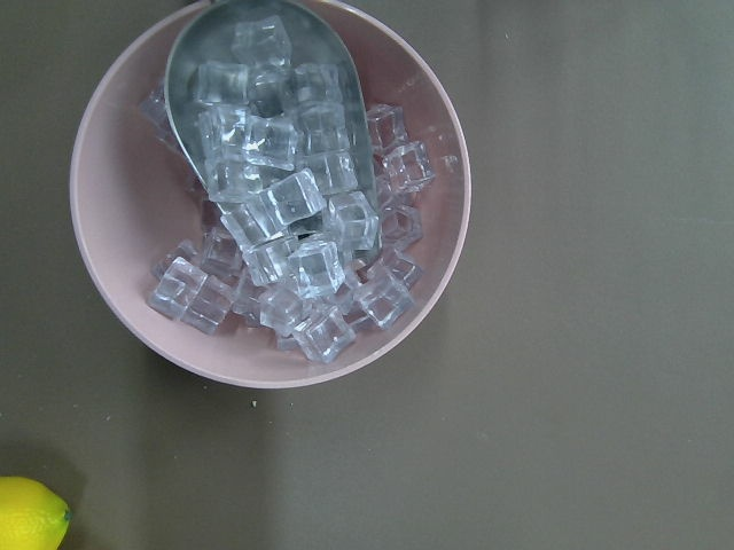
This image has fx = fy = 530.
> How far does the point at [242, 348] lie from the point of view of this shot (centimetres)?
I'd say 30.7 centimetres.
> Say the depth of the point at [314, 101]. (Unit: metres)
About 0.275 metres.
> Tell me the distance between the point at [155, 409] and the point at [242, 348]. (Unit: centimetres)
About 10.3 centimetres apart.
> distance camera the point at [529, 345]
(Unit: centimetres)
Estimated at 36.9 centimetres.
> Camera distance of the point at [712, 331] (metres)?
0.373 metres, roughly.
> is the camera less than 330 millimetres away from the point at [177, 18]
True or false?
true
